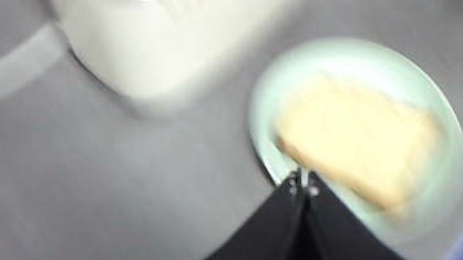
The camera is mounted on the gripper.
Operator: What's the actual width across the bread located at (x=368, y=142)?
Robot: 145 millimetres
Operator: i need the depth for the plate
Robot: 630 millimetres
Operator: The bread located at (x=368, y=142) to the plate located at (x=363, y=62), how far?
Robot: 101 millimetres
